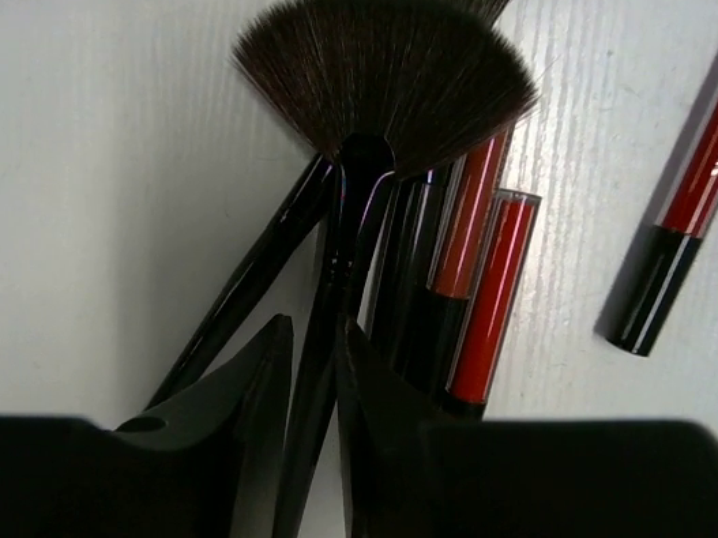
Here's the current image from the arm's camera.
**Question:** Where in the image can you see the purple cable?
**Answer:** I can't answer that: there isn't a purple cable in the photo.

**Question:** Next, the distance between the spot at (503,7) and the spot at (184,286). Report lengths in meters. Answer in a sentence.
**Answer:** From the spot at (503,7) to the spot at (184,286) it is 0.130 meters.

